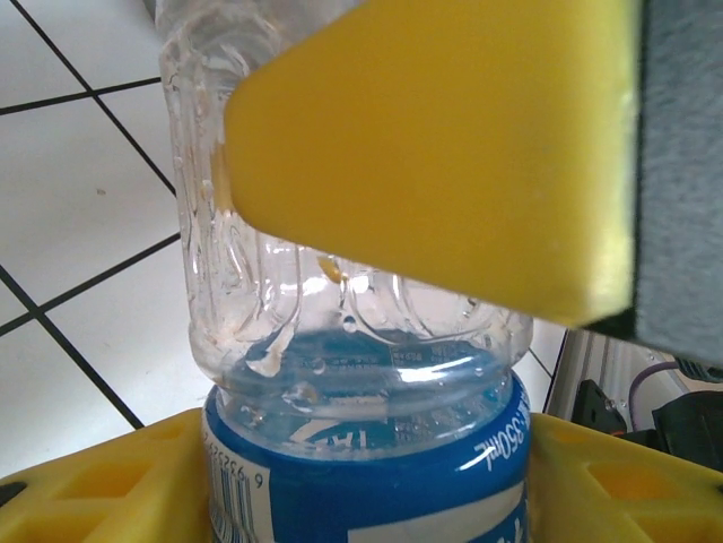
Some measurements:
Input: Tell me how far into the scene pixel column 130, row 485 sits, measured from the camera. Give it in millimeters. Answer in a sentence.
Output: The distance from the camera to pixel column 130, row 485 is 70 mm.
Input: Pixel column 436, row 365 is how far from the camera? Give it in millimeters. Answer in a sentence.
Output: The range from the camera to pixel column 436, row 365 is 66 mm.
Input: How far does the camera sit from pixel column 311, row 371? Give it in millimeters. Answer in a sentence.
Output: The camera is separated from pixel column 311, row 371 by 66 mm.
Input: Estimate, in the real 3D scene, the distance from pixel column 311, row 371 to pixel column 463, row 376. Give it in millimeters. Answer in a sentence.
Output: The direct distance between pixel column 311, row 371 and pixel column 463, row 376 works out to 23 mm.
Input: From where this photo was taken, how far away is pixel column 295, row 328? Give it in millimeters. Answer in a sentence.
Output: The depth of pixel column 295, row 328 is 68 mm.
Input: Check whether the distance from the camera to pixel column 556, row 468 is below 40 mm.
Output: no
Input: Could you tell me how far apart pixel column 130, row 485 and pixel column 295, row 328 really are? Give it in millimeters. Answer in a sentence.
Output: The direct distance between pixel column 130, row 485 and pixel column 295, row 328 works out to 36 mm.
